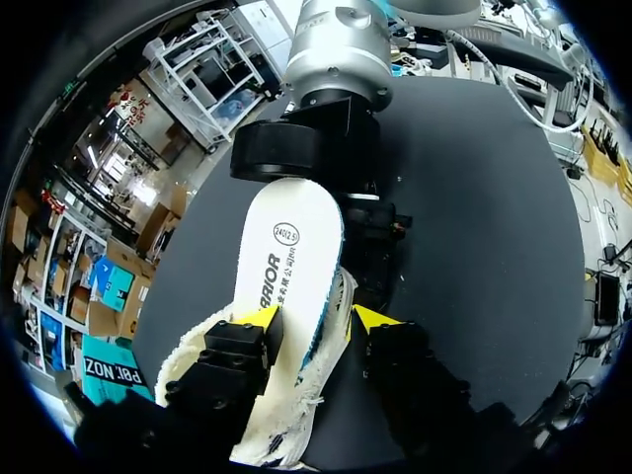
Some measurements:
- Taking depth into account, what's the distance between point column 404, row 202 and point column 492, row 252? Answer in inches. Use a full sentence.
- The straight-line distance between point column 404, row 202 and point column 492, row 252 is 4.1 inches.
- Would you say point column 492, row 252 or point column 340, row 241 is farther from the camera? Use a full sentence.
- Between point column 492, row 252 and point column 340, row 241, the greater distance from the camera belongs to point column 492, row 252.
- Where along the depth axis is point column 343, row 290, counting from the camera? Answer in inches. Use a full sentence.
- Point column 343, row 290 appears at a camera distance of 5.5 inches.
